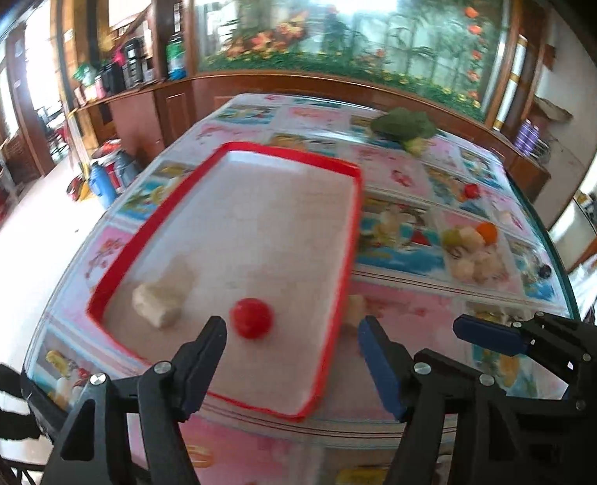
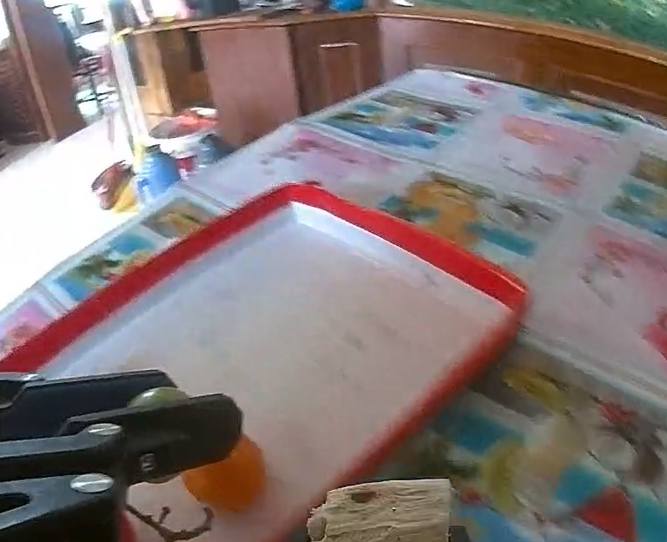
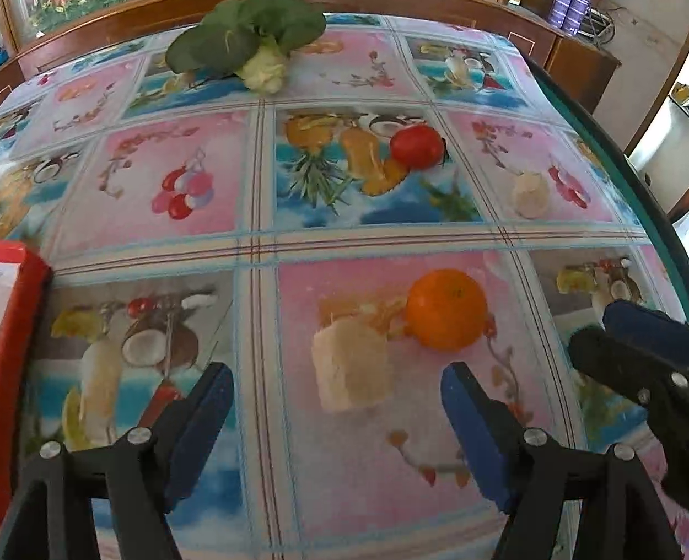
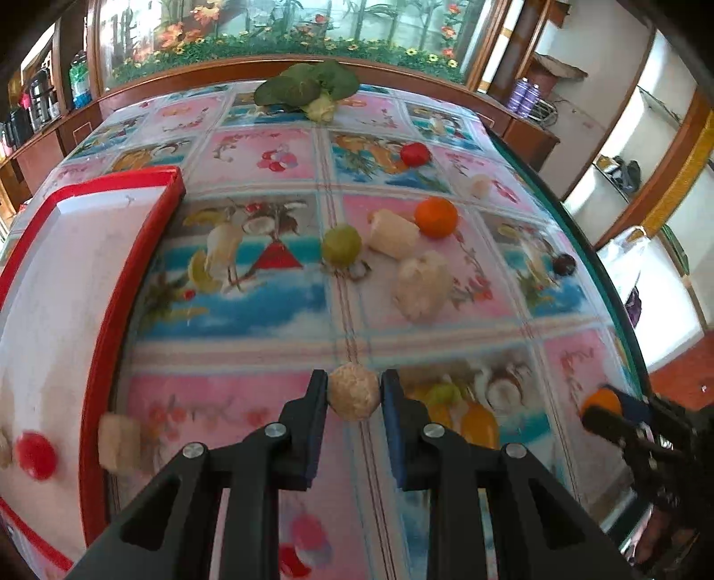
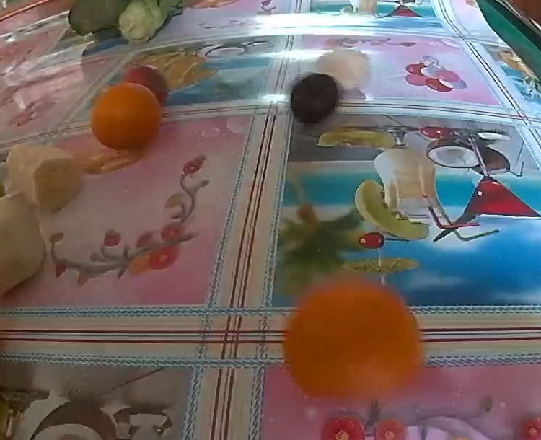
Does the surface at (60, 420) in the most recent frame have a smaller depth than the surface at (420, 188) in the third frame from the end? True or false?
true

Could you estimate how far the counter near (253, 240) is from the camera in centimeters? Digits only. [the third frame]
16.8

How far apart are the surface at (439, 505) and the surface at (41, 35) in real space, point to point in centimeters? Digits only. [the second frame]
391.0

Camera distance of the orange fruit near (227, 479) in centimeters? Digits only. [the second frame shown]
19.2

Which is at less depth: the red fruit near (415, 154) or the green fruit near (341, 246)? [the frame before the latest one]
green fruit

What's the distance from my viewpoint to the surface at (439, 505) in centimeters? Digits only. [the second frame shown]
9.5

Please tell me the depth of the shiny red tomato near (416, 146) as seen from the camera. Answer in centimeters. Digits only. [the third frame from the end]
19.1

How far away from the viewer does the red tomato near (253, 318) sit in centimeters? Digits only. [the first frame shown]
15.7

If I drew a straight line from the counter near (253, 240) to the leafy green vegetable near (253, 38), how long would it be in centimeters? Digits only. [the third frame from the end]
17.5

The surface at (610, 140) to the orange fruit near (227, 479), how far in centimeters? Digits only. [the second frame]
45.3

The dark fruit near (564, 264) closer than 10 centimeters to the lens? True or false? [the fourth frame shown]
false

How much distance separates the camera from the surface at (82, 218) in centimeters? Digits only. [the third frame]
16.7

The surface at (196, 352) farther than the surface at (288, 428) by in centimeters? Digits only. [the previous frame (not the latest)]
5.0

